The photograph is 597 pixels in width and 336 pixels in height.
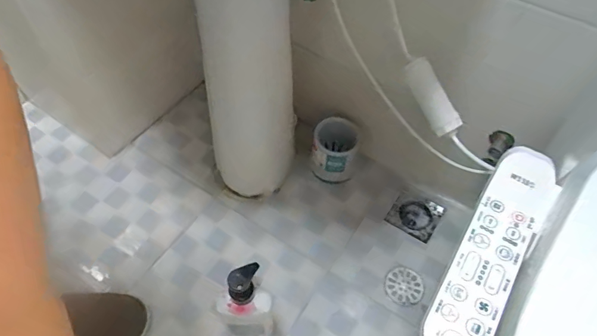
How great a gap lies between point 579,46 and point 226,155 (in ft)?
2.477

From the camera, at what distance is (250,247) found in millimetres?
875

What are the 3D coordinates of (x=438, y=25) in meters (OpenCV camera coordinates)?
(0.254, -0.259, 0.754)

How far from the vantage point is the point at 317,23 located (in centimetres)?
81.2

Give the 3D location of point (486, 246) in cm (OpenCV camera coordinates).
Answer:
(19.0, 7.9, 42.0)

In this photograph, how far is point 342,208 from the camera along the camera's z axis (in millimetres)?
966

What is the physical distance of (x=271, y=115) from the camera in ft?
3.180

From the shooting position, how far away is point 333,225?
93.9cm

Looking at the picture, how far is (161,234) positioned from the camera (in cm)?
89.3

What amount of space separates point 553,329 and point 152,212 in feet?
2.531

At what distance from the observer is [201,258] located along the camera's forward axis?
85.0 centimetres

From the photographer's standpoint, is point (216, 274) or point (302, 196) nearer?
point (216, 274)

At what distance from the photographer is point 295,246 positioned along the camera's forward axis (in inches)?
35.27

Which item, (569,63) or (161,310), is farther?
(161,310)

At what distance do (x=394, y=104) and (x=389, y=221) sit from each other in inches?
11.82

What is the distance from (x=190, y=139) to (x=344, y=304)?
0.546 m

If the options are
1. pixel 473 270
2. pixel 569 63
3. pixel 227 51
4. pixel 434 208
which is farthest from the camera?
pixel 434 208

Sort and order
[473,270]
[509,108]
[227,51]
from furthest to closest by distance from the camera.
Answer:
[227,51] > [509,108] > [473,270]

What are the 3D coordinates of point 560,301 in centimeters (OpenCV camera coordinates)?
(30.8, 15.7, 48.7)

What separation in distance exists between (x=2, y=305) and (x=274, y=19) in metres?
0.681

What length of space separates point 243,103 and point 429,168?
458 millimetres

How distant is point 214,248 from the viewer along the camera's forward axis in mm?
868

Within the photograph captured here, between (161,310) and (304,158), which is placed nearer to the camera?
(161,310)
